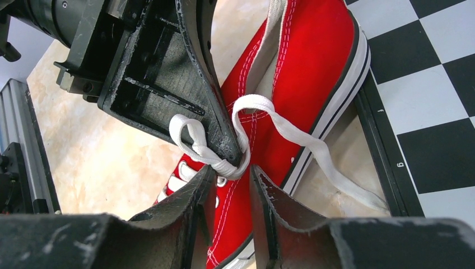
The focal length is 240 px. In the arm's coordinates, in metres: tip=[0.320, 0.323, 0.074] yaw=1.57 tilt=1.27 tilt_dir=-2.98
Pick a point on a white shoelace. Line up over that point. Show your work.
White shoelace: at (201, 154)
Spot straight below the gripper: (231, 169)
Offset right in the image ≈ -0.010 m
Offset up in the image ≈ 0.006 m
Image right, in the arm's axes = (cos(yaw), sin(yaw)) = (cos(1.57), sin(1.57)) = (0.001, 1.000)
Image up, in the arm's axes = (-sin(yaw), cos(yaw)) = (-1.000, 0.001)
Move = offset right × image right + offset up × image up = -0.010 × (0.001, 1.000) + 0.006 × (-1.000, 0.001) = (-0.006, -0.010) m
Target = tip + move = (0.320, 0.323) + (-0.006, -0.010) = (0.314, 0.313) m
Length of the move = √((-0.006)² + (-0.010)²) = 0.012 m
Lined up before moving (within 0.02 m)? 0.012 < 0.02, so yes
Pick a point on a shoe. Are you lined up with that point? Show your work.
Shoe: at (294, 81)
Spot straight below the gripper: (231, 169)
Offset right in the image ≈ 0.044 m
Offset up in the image ≈ 0.047 m
Image right, in the arm's axes = (cos(yaw), sin(yaw)) = (cos(1.57), sin(1.57)) = (0.001, 1.000)
Image up, in the arm's axes = (-sin(yaw), cos(yaw)) = (-1.000, 0.001)
Move = offset right × image right + offset up × image up = 0.044 × (0.001, 1.000) + 0.047 × (-1.000, 0.001) = (-0.047, 0.044) m
Target = tip + move = (0.320, 0.323) + (-0.047, 0.044) = (0.273, 0.367) m
Length of the move = √((-0.047)² + 0.044²) = 0.064 m
Lined up (within 0.02 m)? 0.064 ≥ 0.02, so no
